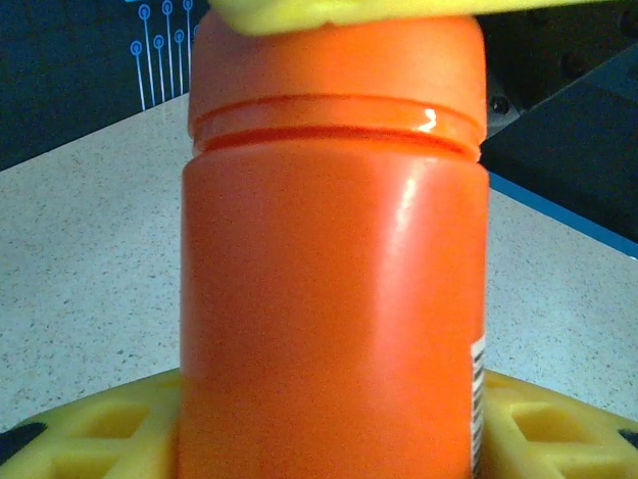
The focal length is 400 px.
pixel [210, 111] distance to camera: 53 millimeters.
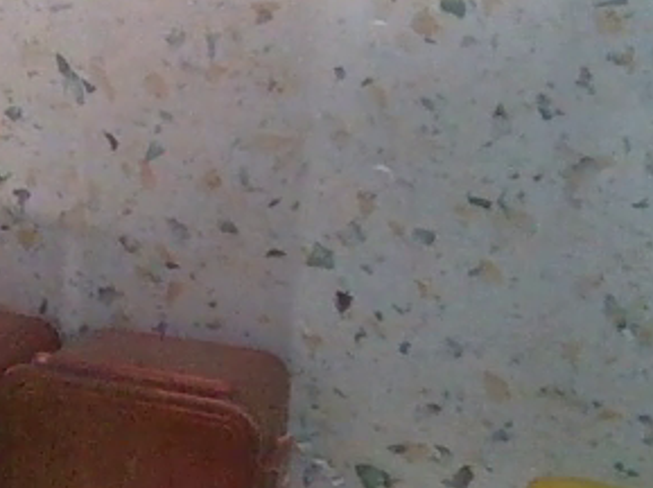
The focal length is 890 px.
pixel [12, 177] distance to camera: 107 millimeters.
